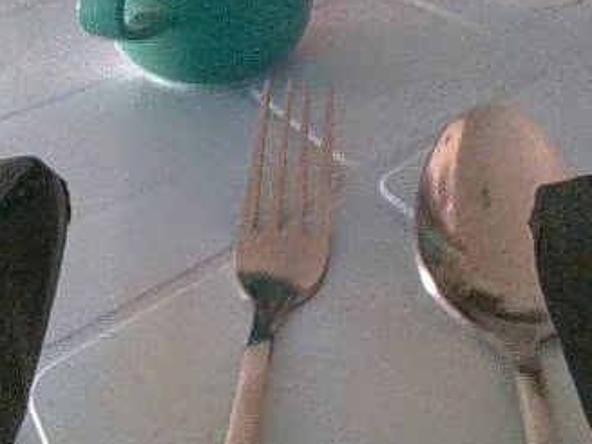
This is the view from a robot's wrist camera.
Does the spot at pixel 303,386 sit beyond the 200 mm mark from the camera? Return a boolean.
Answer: False
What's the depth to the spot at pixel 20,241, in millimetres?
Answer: 81
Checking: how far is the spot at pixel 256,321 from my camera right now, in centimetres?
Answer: 15.8
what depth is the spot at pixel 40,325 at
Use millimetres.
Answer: 90
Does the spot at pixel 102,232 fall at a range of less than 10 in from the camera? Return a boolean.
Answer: True
